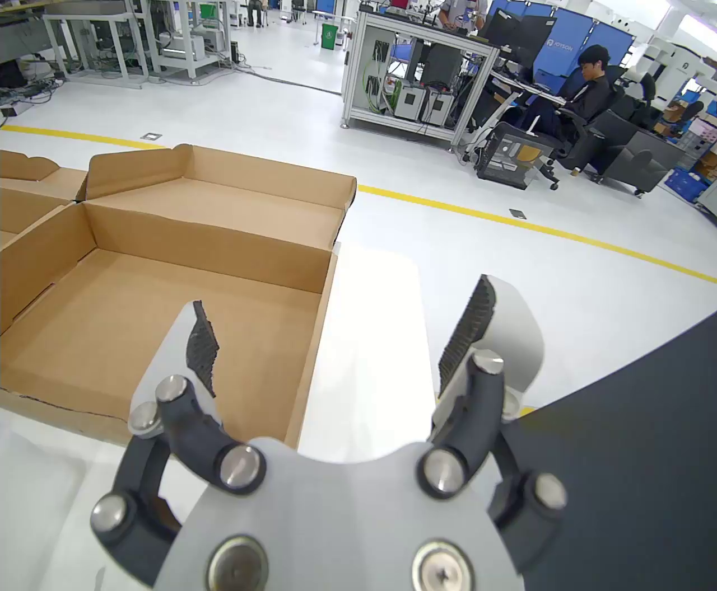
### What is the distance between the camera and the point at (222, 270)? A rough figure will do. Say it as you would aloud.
Thirty-four centimetres.

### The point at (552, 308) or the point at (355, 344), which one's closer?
The point at (355, 344).

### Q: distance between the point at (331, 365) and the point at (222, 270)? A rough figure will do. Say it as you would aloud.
Eighteen centimetres.

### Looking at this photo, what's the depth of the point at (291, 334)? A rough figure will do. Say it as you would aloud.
Thirty centimetres.

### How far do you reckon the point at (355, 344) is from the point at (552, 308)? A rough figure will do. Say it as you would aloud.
One hundred sixty centimetres.

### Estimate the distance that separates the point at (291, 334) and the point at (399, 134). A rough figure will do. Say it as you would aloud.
Three hundred eleven centimetres.

